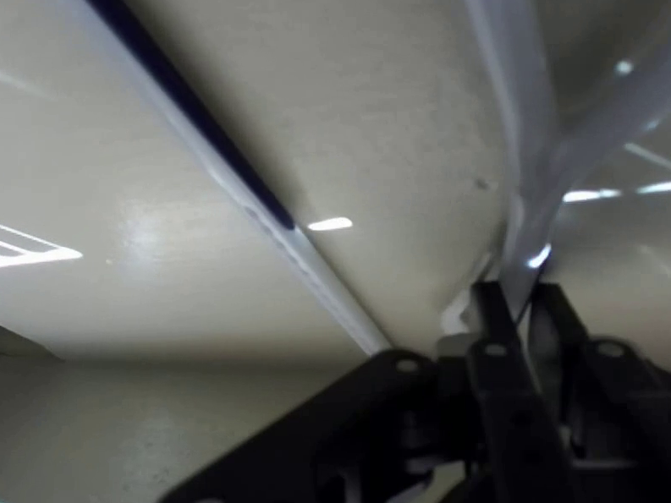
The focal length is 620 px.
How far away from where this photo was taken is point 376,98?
0.129m

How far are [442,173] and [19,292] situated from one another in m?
0.229

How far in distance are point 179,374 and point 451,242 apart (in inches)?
7.83

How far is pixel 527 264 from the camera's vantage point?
154 millimetres

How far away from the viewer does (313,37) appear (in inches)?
4.78

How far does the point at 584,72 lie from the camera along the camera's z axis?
4.25 inches

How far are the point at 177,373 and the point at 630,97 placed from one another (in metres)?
0.265

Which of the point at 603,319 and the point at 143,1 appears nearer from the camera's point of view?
the point at 143,1

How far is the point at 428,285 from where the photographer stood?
18.7 cm

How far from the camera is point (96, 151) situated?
0.584 feet

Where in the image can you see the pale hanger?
[533, 194]

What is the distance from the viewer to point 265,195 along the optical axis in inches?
6.69

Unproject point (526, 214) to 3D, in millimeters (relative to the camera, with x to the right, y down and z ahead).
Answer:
(44, -9, 141)

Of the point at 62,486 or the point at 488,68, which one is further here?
the point at 62,486

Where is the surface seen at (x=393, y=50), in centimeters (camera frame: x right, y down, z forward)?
(1.1, -3.8, 11.8)

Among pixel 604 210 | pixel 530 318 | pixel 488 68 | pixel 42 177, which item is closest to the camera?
pixel 488 68

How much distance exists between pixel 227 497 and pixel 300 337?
0.524ft

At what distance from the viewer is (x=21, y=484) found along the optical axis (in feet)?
1.106
